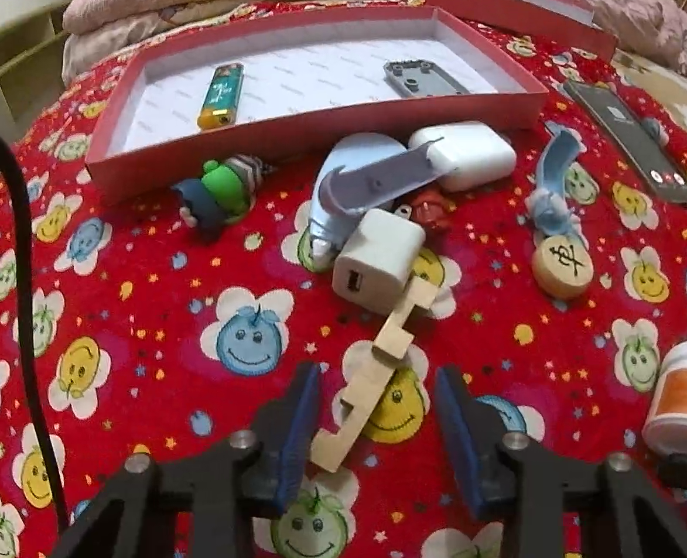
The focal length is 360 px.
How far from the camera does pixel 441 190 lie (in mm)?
173

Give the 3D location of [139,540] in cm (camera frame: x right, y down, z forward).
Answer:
(-4.0, 4.9, 4.6)

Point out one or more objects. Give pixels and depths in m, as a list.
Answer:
- wooden chess disc [561, 260]: 0.141 m
- white charger cube [378, 260]: 0.123 m
- red tray [308, 129]: 0.168 m
- red smiley bedspread [156, 290]: 0.146 m
- lighter [220, 96]: 0.204 m
- grey plate [421, 79]: 0.227 m

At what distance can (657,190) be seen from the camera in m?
0.187

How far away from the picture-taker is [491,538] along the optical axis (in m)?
0.090

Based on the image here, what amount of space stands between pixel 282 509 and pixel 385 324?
72 mm

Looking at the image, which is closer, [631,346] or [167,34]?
[631,346]

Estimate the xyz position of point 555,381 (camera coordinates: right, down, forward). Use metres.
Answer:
(0.084, 0.041, 0.121)

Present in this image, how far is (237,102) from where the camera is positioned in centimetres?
21.0

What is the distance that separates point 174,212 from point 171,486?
140mm

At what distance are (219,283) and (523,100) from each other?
201 mm

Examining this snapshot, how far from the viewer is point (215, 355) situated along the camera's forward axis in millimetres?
131

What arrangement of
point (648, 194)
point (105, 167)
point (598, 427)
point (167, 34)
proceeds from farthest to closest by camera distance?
point (167, 34) → point (648, 194) → point (105, 167) → point (598, 427)

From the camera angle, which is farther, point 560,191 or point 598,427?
point 560,191

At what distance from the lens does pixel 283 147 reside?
6.83 inches

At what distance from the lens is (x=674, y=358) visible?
0.104 meters

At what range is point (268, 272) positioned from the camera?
0.492 feet

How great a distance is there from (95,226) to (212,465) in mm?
164
